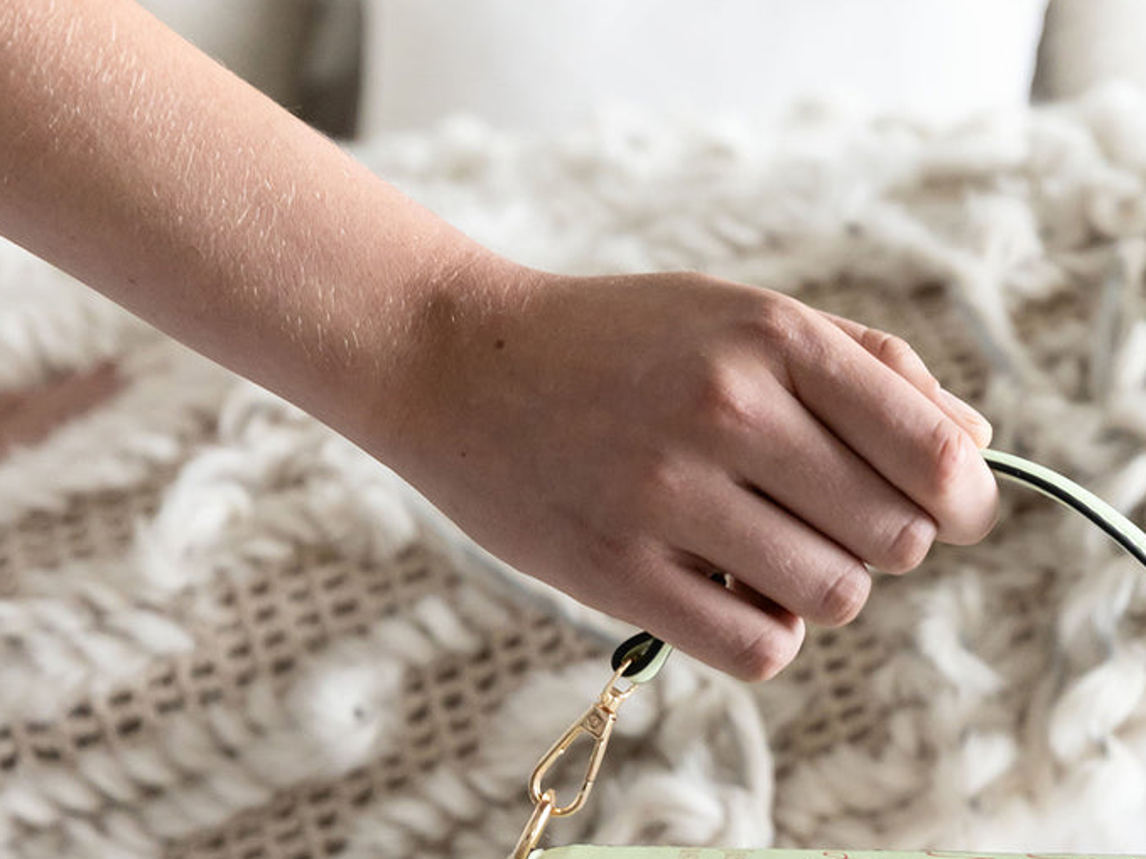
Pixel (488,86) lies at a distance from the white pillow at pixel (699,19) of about 14 centimeters.
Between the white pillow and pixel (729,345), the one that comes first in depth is pixel (729,345).
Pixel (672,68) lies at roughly 165 centimeters from the camera.
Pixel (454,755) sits 130 centimeters from the camera.
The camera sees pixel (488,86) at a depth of 164 centimeters.
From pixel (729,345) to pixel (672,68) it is 73 centimeters.
